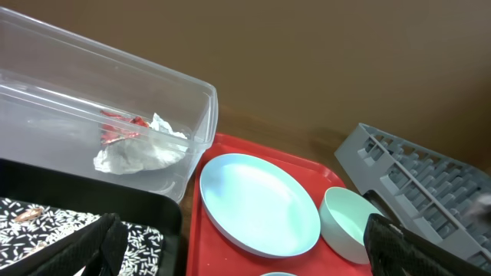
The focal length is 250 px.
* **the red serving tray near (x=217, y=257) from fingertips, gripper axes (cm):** left: 3, down: 16 and forward: 11
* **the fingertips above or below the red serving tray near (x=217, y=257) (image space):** above
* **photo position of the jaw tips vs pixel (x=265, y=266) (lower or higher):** higher
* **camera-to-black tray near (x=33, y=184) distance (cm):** 23
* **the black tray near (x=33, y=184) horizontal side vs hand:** left
